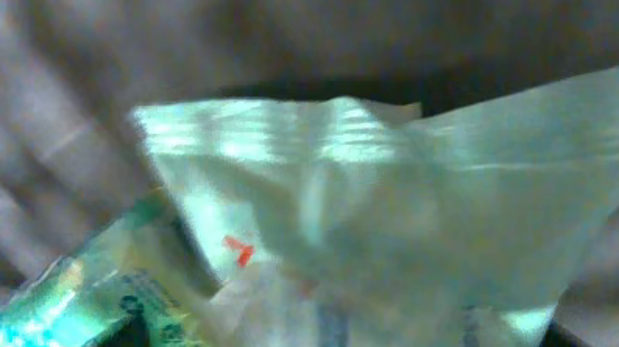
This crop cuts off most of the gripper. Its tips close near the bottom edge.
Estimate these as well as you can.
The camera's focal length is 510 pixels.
[request] Report the horizontal and vertical correction that brings the gripper in line with the green packet located at (103, 285).
[reply] 3.9 cm left and 1.4 cm up, roughly.
